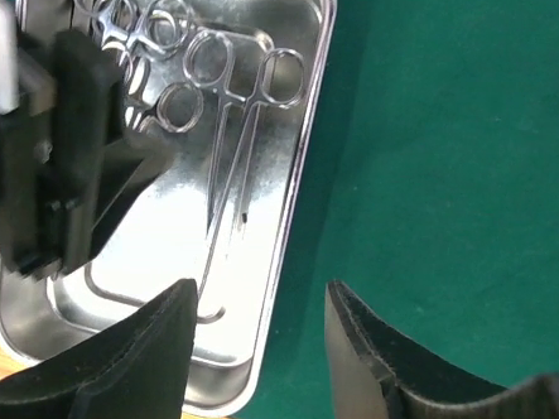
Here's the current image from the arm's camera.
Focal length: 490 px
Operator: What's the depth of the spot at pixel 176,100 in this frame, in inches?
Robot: Roughly 11.2 in.
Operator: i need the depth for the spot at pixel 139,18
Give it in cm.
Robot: Somewhere near 27.9 cm.
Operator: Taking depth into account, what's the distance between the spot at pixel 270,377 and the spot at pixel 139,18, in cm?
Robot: The distance is about 22.4 cm.
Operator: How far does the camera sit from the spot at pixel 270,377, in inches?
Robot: Roughly 11.7 in.
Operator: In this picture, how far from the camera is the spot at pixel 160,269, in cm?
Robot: Somewhere near 29.8 cm.
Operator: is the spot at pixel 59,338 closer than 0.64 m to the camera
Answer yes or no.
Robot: Yes
